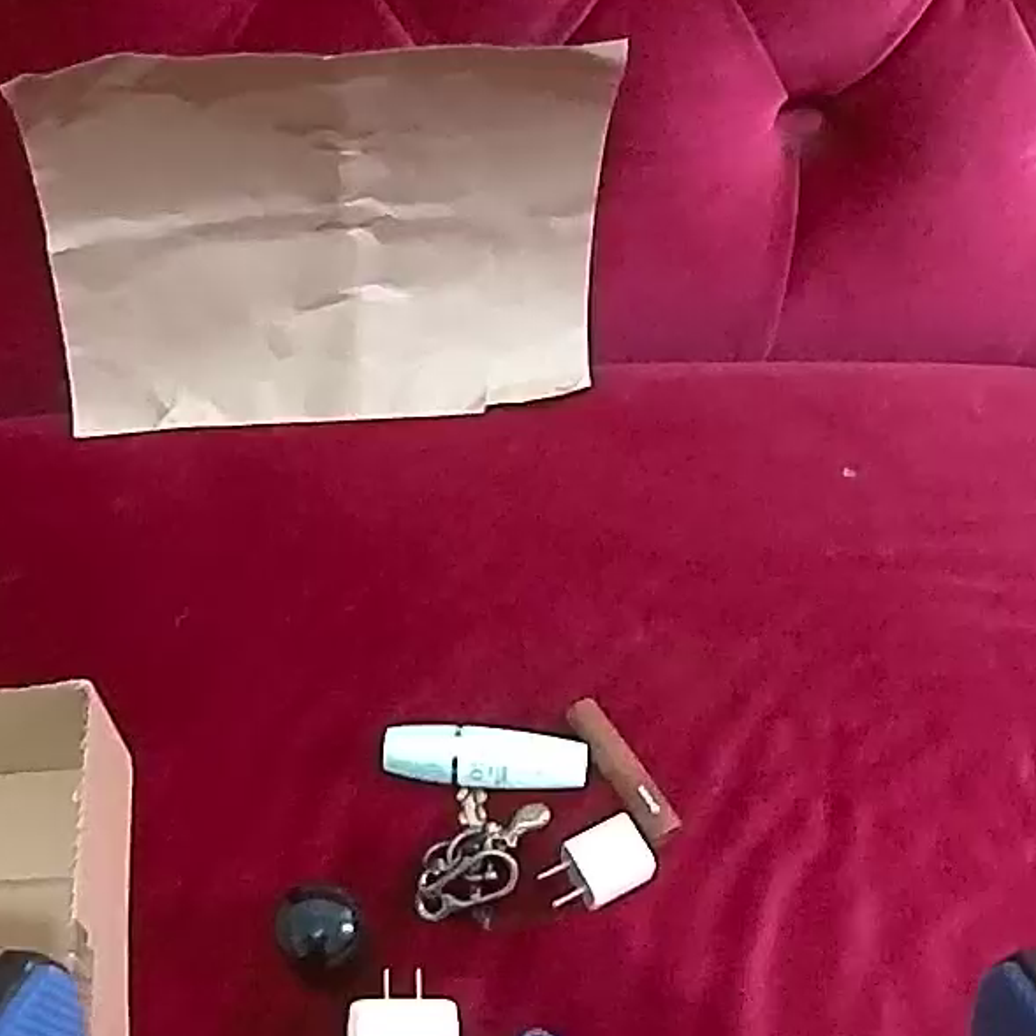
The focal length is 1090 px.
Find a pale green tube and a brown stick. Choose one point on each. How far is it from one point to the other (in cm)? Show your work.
Pale green tube: pixel (484, 753), depth ≈ 46.5 cm
Brown stick: pixel (627, 773), depth ≈ 47.0 cm
Offset in the image plane ≈ 6.2 cm
Depth offset = 47.0 - 46.5 = 0.5 cm
Straight-line distance = √(offset in the image plane² + depth offset²) = √(6.2² + 0.5²) = 6.2 cm
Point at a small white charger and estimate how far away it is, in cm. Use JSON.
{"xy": [607, 862], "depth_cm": 43.7}
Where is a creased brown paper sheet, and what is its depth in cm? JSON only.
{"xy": [328, 238], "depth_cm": 56.1}
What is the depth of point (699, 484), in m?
0.582
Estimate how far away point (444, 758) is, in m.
0.464
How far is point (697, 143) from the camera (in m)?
0.555
